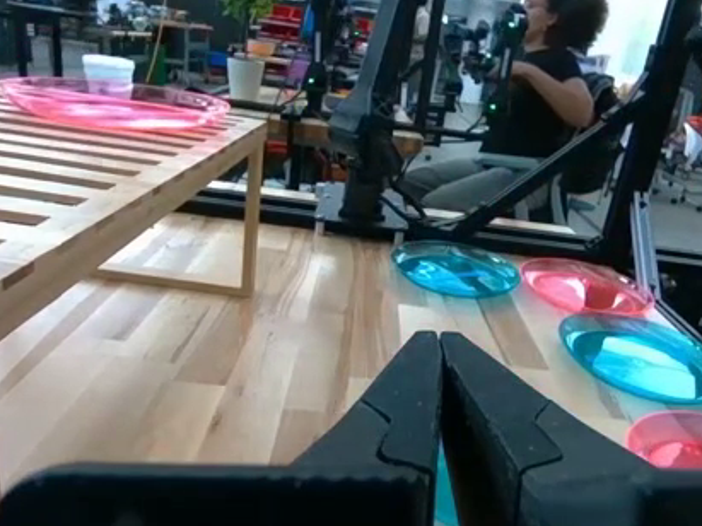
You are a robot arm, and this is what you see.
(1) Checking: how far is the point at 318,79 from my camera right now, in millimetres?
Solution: 1898
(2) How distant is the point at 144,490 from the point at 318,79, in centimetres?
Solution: 197.3
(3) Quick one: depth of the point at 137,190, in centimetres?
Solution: 27.0
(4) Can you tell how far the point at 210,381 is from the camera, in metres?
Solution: 0.421
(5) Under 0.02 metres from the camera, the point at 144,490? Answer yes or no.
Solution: No
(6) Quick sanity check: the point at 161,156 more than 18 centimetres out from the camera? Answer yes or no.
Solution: Yes
